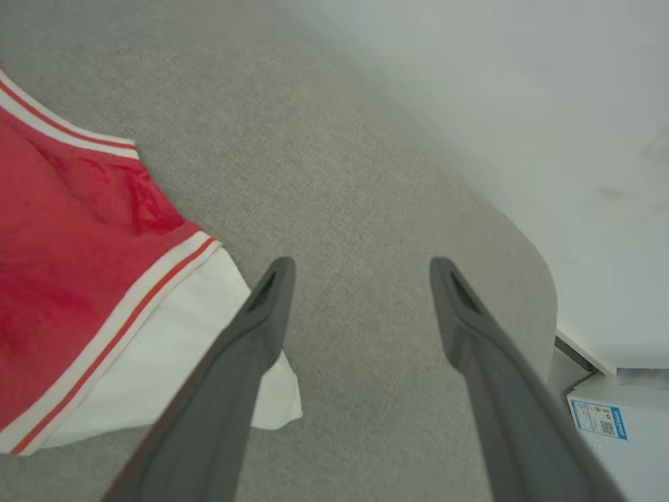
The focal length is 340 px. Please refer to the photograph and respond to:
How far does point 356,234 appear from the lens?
281 mm

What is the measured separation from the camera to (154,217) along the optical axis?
21.8 cm

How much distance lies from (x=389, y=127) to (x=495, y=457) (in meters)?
0.33

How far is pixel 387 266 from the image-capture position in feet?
0.94

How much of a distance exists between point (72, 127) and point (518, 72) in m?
0.44

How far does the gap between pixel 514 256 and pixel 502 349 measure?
13.42 inches

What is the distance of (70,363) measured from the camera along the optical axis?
0.613 ft

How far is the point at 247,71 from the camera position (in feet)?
0.93

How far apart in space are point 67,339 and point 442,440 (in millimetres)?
269

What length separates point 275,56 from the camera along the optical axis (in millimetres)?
301

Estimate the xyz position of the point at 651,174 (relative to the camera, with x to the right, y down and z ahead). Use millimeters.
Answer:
(405, -98, 392)

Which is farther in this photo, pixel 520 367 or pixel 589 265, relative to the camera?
pixel 589 265

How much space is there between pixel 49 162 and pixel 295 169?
154 mm

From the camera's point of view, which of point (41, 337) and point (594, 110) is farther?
point (594, 110)

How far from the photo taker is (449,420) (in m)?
0.28

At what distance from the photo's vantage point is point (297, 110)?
0.29m

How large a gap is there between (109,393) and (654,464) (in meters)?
1.05

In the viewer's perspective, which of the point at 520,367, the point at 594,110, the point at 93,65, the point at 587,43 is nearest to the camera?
the point at 520,367

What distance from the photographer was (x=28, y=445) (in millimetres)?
173

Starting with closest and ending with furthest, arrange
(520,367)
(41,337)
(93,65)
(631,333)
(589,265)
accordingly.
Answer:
1. (520,367)
2. (41,337)
3. (93,65)
4. (589,265)
5. (631,333)

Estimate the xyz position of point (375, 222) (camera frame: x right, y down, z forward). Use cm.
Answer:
(3.6, -2.5, 29.3)

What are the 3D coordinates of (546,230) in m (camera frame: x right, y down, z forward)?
(0.361, -0.035, 0.549)

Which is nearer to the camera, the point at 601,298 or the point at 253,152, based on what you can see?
the point at 253,152
